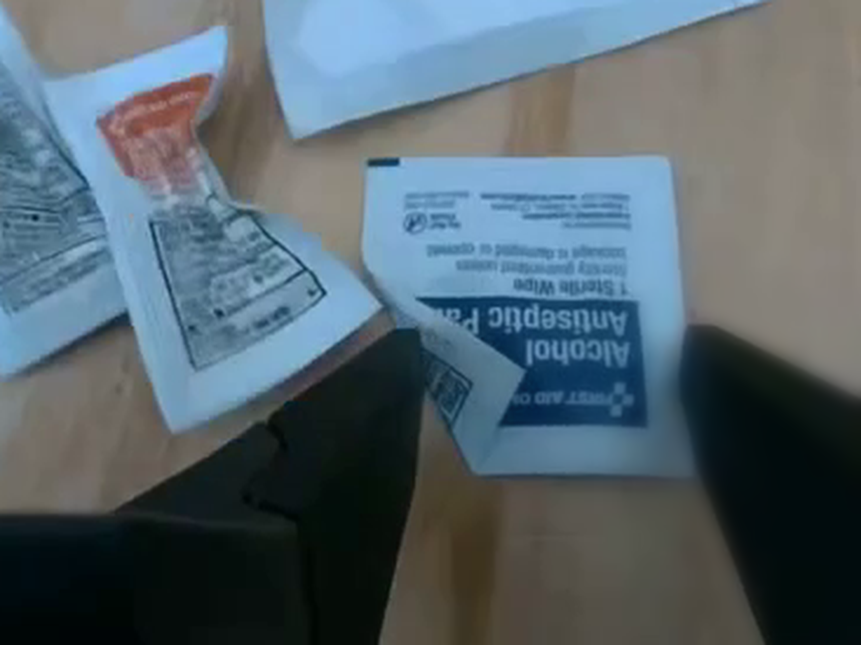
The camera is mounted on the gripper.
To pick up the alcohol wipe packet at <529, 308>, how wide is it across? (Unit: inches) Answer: Approx. 1.7in.
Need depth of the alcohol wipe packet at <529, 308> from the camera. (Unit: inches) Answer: Approx. 4.5in.
